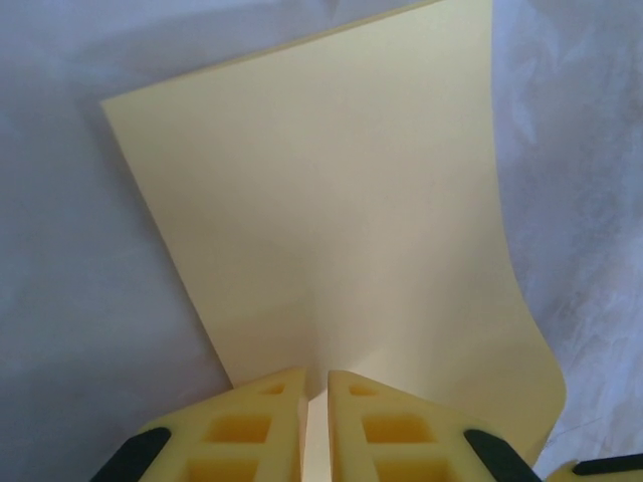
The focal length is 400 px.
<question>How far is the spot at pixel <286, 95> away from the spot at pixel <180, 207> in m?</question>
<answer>0.030</answer>
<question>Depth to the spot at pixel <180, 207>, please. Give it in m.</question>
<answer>0.071</answer>
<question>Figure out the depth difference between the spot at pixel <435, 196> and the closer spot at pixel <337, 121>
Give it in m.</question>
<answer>0.021</answer>
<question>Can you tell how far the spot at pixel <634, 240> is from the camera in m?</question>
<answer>0.190</answer>
